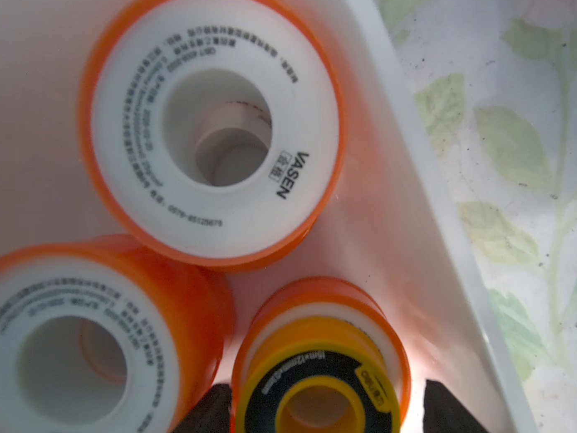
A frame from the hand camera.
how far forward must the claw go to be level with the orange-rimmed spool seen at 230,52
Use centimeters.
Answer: 2.0
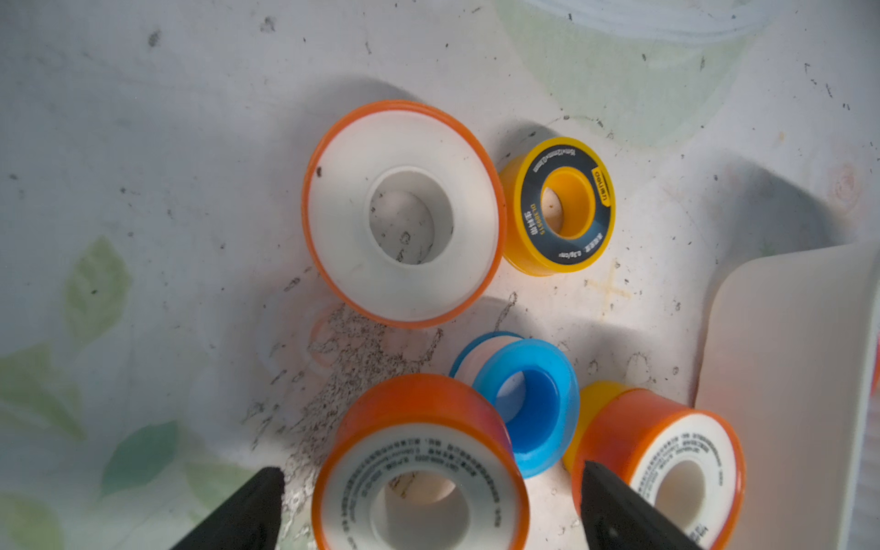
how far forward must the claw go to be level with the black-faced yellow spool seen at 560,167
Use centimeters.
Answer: 7.9
